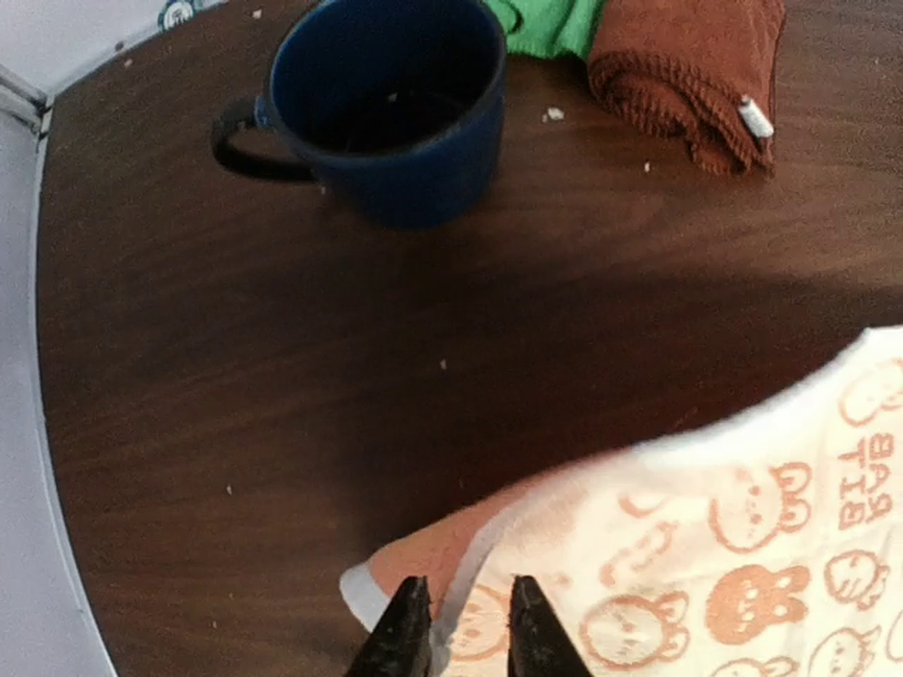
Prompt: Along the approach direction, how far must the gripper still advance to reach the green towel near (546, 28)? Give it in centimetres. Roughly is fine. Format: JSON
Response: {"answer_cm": 20}

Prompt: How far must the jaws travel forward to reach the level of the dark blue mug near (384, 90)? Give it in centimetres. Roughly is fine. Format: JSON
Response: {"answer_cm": 17}

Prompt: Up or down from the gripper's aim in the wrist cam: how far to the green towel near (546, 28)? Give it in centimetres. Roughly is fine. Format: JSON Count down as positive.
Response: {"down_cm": -16}

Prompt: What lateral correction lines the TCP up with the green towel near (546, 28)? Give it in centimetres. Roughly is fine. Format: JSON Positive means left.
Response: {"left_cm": -4}

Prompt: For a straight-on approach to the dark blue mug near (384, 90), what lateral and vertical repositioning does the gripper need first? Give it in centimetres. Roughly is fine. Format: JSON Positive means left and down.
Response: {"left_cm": 4, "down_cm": -12}

